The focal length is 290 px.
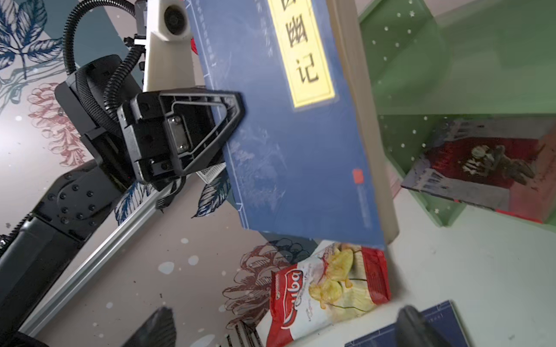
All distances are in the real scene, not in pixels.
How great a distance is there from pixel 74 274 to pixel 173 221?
211 millimetres

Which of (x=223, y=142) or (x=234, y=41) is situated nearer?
(x=234, y=41)

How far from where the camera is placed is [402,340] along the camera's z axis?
93 millimetres

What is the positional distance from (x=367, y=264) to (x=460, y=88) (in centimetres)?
35.4

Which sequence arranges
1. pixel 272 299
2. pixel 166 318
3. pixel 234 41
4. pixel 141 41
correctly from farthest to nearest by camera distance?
1. pixel 272 299
2. pixel 141 41
3. pixel 234 41
4. pixel 166 318

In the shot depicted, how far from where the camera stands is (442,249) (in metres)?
0.493

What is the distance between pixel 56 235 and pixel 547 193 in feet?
1.643

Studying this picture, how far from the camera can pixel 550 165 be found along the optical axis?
0.305 meters

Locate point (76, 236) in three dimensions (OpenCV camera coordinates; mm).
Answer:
(-208, 60, 309)

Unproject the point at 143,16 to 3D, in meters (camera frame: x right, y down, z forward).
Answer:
(-0.115, -0.126, 0.243)

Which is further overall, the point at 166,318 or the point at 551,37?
the point at 551,37

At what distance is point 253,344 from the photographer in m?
0.702

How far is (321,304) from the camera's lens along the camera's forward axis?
1.778ft

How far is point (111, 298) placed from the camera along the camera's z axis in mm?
674

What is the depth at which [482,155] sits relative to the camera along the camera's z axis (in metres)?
0.378

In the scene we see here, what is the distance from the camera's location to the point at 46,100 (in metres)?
0.592

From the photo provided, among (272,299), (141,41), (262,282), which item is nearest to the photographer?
(141,41)

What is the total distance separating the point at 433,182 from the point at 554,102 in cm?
24.2

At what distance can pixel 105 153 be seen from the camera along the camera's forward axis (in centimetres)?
30.3

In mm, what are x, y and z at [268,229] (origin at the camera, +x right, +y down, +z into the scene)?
(-7, 38, 219)

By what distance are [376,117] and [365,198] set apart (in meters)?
0.039

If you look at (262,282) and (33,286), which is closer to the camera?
(33,286)

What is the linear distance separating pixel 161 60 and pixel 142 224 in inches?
19.83
